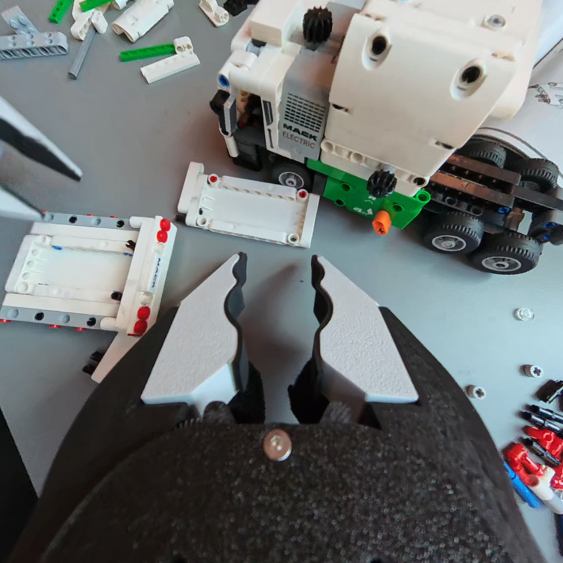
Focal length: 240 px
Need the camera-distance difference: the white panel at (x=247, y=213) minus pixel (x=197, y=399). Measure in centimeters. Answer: The gap is 10.7 centimeters.
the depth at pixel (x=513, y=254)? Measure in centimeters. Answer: It's about 13.4 centimeters away.
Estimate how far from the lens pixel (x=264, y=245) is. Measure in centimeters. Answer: I'd say 16.8 centimeters.
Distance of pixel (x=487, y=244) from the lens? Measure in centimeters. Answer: That's 14.3 centimeters.
